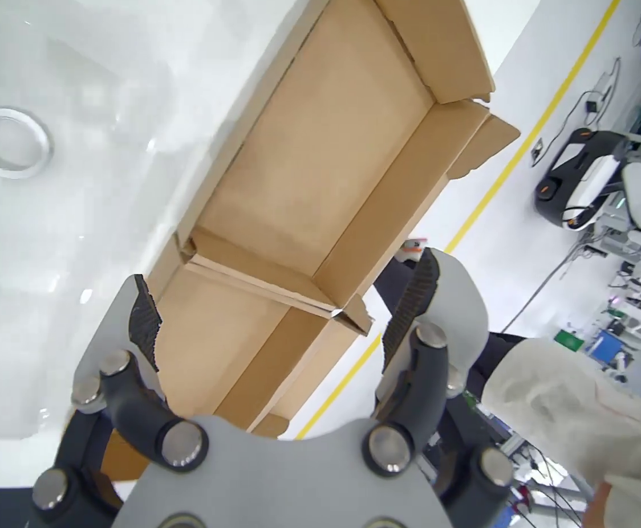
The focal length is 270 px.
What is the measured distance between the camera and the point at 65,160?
0.187 metres

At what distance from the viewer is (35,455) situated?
0.291m

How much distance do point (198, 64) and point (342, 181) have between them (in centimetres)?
19.6

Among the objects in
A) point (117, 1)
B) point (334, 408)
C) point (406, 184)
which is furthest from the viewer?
point (334, 408)

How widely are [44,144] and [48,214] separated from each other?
0.058 meters

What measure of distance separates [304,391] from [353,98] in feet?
1.860

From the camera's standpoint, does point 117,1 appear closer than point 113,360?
No

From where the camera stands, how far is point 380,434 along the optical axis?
2.31 inches

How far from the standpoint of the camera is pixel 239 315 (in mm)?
362

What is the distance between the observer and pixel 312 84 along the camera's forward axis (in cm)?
26.5

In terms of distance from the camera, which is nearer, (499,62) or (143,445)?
(143,445)

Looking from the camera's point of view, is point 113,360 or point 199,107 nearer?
point 113,360

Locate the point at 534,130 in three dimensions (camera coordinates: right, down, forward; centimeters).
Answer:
(135.7, -84.5, 179.1)

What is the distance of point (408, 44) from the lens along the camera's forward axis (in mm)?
292

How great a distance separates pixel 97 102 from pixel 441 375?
10.81 inches

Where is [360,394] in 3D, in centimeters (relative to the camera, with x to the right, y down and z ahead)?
(31.4, 111.5, 236.2)

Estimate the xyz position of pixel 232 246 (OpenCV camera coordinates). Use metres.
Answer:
(-0.099, -0.017, 0.290)

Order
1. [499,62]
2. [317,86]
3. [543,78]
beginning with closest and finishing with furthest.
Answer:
[317,86], [499,62], [543,78]

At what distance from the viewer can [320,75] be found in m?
0.265

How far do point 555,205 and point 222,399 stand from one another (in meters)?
2.577

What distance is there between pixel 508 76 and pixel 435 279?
74.67 inches

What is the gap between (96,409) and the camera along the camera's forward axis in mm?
70

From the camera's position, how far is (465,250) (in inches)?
81.28
